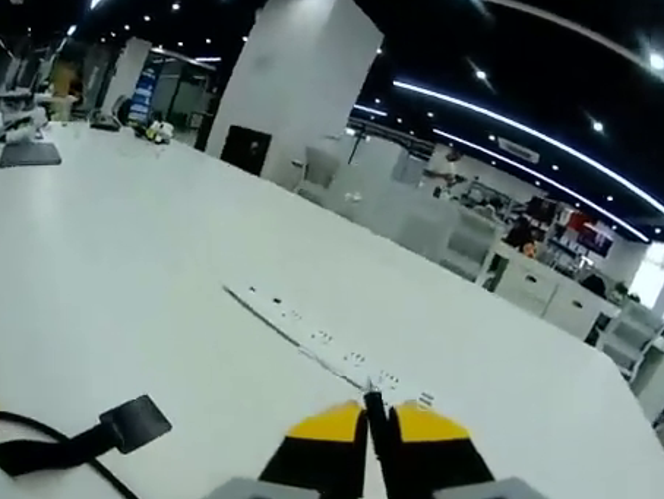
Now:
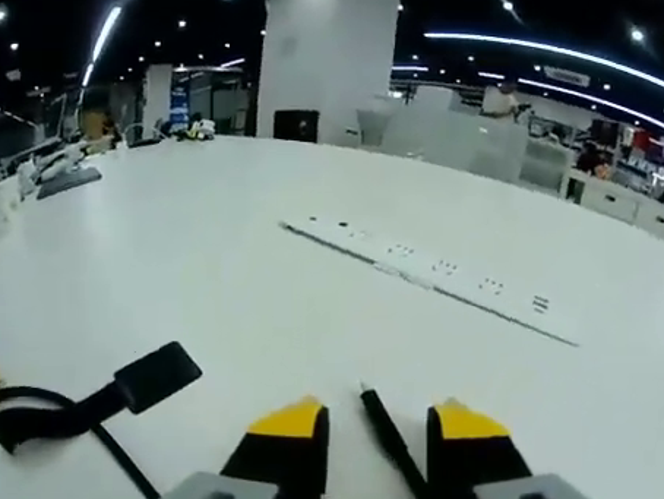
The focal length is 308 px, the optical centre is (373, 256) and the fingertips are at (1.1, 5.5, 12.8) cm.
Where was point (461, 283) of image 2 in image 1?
[365, 375]
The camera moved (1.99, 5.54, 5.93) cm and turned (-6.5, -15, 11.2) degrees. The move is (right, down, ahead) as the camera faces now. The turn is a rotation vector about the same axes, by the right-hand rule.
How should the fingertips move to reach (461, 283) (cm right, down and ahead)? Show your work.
Match in image 1: (365, 375)
Lens distortion: too large to triangulate
Depth by eye ≈ 24.1 cm
Right of the camera ≈ 7.1 cm
Down from the camera ≈ 2.1 cm
Offset = (right, down, depth) - fingertips = (7.1, 2.1, 24.1) - (1.1, 5.5, 12.8) = (6.0, -3.4, 11.3) cm
Between the fingers? no
